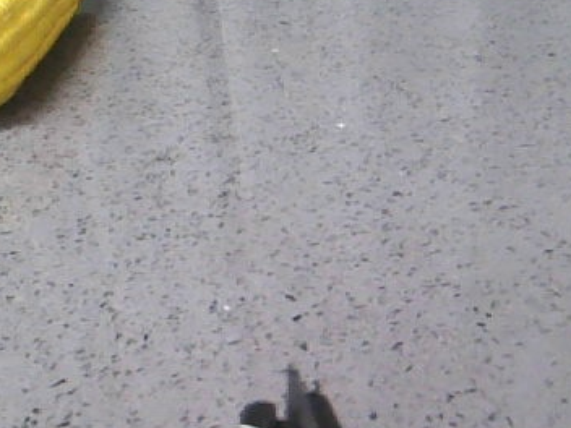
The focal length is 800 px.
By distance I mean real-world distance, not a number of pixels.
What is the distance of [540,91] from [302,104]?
0.300 feet

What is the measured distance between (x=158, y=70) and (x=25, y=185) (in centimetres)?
9.9

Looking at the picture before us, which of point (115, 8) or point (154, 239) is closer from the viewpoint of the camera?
point (154, 239)

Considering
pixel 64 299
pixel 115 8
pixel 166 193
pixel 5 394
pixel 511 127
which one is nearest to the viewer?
pixel 5 394

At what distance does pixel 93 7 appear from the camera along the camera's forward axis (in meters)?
0.43

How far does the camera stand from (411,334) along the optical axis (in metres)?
0.20

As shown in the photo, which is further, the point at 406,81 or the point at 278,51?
the point at 278,51

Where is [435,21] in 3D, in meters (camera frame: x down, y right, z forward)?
(-0.090, 0.070, 0.378)

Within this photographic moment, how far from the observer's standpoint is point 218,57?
36.2 cm

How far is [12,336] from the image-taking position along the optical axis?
21.3 centimetres

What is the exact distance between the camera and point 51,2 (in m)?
0.36

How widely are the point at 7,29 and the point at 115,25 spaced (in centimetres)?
9.8

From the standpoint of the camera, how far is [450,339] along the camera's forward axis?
0.20 meters

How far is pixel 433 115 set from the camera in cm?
30.1

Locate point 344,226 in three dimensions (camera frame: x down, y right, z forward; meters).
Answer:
(0.004, 0.018, 0.245)

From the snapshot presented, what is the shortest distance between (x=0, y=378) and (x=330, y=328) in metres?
0.08

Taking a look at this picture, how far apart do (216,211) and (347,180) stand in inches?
1.79

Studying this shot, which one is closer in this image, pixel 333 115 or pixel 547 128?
pixel 547 128

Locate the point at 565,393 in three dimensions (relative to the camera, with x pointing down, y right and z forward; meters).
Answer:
(0.041, 0.064, 0.183)

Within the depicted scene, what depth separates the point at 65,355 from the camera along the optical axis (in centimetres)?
20.5

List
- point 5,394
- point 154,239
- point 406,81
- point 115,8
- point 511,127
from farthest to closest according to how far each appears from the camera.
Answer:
point 115,8 → point 406,81 → point 511,127 → point 154,239 → point 5,394

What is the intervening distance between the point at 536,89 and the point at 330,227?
119 mm

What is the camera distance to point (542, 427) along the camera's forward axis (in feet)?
0.58
